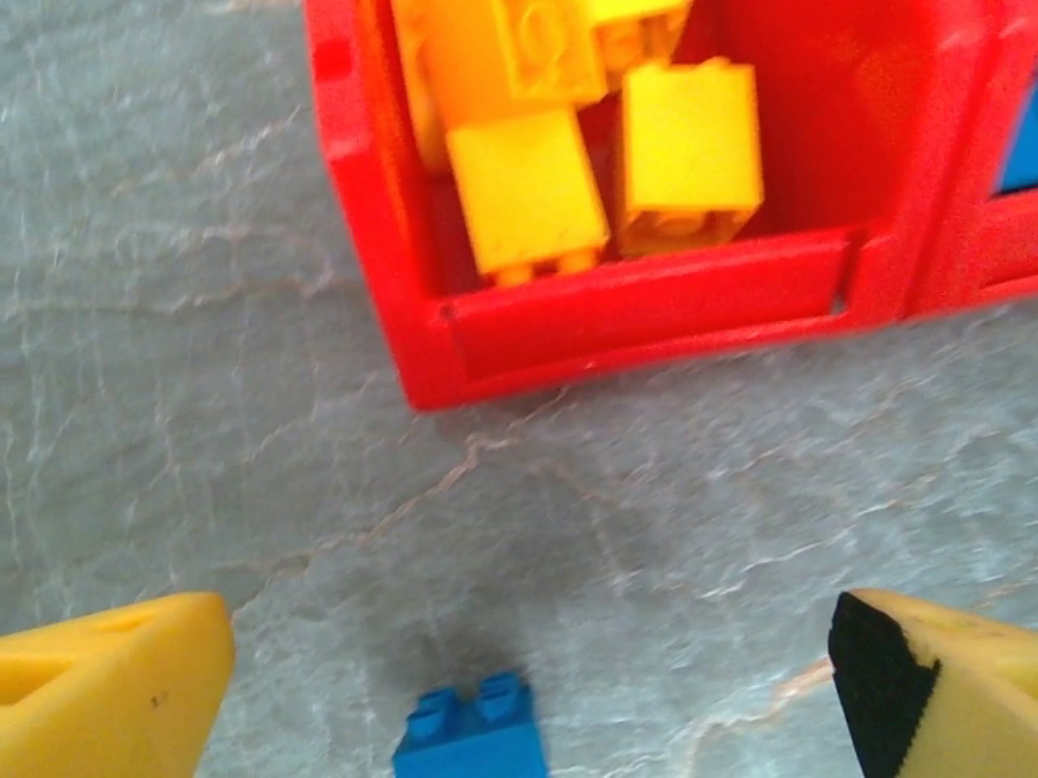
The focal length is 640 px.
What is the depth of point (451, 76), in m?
0.157
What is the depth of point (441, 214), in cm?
18.1
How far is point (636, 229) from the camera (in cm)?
16.4
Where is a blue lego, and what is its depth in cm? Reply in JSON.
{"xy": [480, 738], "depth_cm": 13.5}
